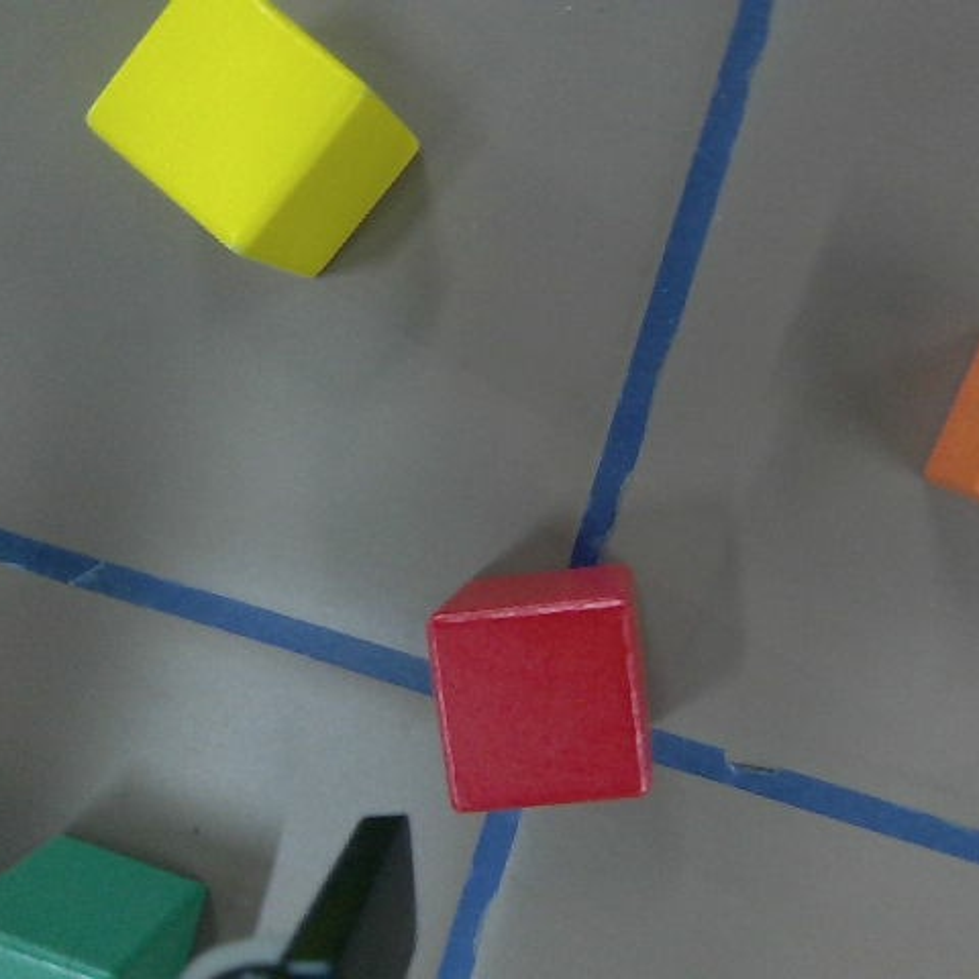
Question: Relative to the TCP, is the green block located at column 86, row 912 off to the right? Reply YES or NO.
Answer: NO

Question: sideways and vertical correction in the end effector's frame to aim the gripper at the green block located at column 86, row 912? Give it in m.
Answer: left 0.157 metres and down 0.067 metres

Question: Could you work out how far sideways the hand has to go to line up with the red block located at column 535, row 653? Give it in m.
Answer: left 0.033 metres

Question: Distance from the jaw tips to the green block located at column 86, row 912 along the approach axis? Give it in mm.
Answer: 87 millimetres

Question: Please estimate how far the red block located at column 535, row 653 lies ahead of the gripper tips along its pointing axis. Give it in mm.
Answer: 66 millimetres

